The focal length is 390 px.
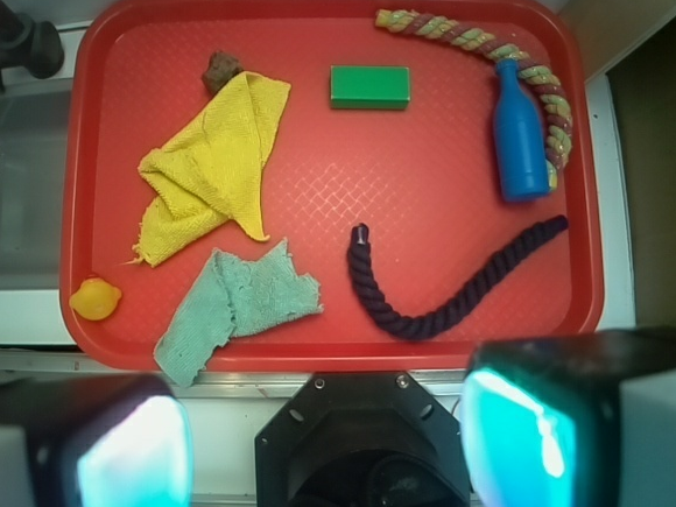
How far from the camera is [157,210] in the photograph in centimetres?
29.5

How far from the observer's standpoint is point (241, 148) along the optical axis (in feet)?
0.97

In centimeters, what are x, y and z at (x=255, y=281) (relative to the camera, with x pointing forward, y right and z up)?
(28.8, -6.2, -2.1)

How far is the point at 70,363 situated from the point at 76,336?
36 mm

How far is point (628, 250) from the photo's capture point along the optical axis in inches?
12.35

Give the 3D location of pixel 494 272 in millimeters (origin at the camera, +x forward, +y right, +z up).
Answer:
(293, 120, -14)

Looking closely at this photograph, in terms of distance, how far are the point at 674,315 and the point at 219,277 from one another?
347 mm

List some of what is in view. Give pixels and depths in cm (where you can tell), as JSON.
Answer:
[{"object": "red tray", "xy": [325, 13], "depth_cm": 31.8}, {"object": "striped rope", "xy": [487, 42]}, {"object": "green block", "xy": [370, 85], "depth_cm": 30.4}, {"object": "yellow cloth", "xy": [209, 166], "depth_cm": 29.2}, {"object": "yellow duck", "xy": [94, 298], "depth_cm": 27.3}, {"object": "teal cloth", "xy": [237, 310], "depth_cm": 28.3}]

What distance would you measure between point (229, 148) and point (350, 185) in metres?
0.10

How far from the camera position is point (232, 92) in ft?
0.96

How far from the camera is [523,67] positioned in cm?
30.7

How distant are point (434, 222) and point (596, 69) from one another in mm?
179

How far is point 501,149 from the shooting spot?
29.5 centimetres

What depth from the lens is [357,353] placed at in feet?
0.93

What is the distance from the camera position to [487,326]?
0.30m
